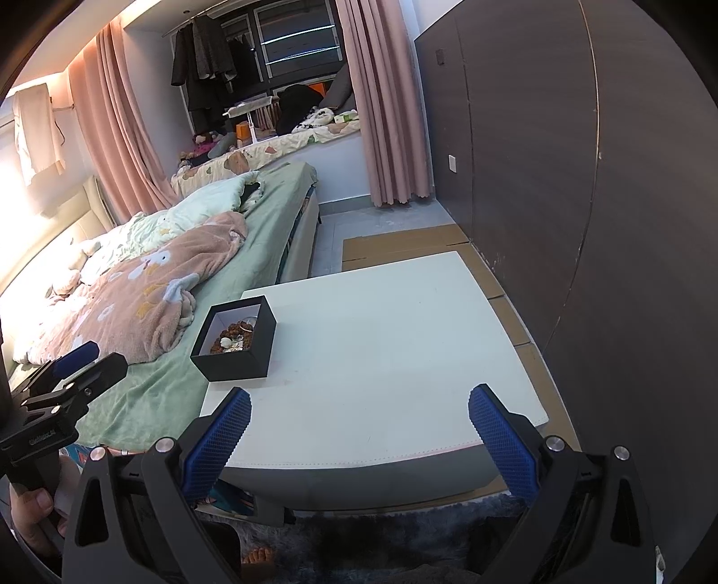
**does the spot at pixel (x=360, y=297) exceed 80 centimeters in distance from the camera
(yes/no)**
No

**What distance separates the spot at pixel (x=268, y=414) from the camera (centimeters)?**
Maybe 32.4 centimeters.

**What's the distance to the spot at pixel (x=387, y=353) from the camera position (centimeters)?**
Roughly 36.9 centimeters.

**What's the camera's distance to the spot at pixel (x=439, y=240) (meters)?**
1.420 meters.

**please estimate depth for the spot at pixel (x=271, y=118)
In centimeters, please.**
200.5 centimeters, roughly.

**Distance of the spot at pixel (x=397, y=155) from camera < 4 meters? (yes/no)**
Yes

